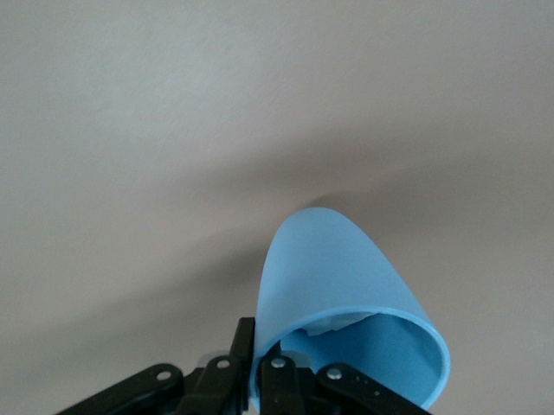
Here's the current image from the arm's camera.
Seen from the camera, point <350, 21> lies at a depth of 24.3 centimeters.
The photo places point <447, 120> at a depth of 27.1 centimeters.
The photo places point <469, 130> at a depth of 27.5 centimeters.
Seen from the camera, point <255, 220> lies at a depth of 28.0 centimeters.
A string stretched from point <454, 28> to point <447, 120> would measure 6.7 centimeters.
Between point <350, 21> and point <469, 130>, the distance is 13.2 centimeters.
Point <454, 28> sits 25.2 centimeters from the camera.
